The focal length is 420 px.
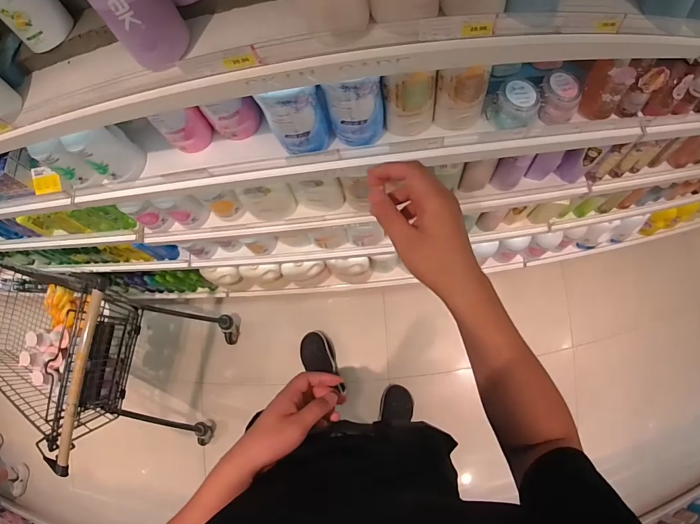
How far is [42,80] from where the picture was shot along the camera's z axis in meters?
0.487

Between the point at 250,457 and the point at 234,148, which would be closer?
the point at 250,457

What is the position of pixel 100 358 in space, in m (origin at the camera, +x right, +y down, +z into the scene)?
(-0.761, 0.339, 1.110)

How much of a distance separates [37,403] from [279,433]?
102.7cm

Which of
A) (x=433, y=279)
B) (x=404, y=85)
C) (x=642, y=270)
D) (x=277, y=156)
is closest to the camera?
(x=433, y=279)

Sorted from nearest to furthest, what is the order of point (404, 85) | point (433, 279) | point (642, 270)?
point (433, 279), point (404, 85), point (642, 270)

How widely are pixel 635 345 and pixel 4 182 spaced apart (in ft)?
7.946

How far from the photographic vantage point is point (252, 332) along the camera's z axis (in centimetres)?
186.9

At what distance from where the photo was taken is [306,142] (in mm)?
672

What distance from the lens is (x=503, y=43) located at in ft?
1.325

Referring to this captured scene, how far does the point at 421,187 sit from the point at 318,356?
54.39 inches

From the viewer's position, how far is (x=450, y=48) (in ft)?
1.370

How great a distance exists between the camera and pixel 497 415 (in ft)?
1.563

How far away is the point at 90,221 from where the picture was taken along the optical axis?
97.1 cm

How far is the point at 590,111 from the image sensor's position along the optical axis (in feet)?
2.150

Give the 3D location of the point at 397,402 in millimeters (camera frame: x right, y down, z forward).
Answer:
(211, 599, 1685)

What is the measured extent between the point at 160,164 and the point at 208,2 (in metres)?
0.377

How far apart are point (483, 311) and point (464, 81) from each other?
0.359 metres

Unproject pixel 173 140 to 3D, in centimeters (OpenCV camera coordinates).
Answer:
(-32.2, -21.7, 68.1)

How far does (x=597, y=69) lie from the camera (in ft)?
1.963

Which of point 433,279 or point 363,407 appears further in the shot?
point 363,407

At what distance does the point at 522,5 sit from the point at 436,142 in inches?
11.78

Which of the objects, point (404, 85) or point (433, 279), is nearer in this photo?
point (433, 279)
